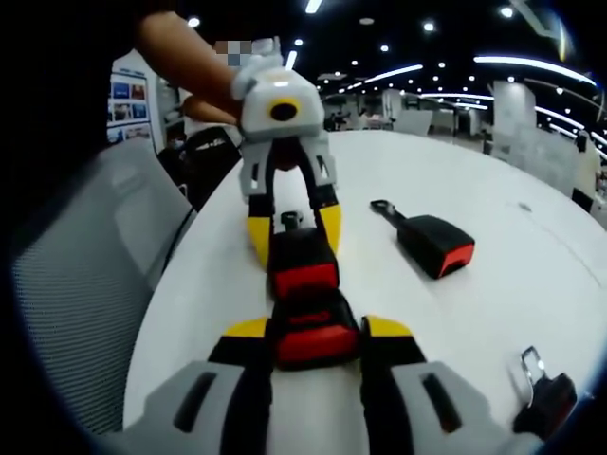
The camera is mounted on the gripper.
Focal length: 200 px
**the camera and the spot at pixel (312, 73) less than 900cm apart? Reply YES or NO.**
YES

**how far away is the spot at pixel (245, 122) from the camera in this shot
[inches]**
Depth: 5.8in.

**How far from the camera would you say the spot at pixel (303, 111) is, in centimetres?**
Roughly 14.6cm from the viewpoint.

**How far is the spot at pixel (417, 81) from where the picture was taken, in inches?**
The depth is 162.1in.

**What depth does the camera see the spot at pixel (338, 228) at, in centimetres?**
The camera is 18.2cm from the spot at pixel (338, 228).

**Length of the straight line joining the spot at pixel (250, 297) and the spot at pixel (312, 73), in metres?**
My estimate is 6.529m.

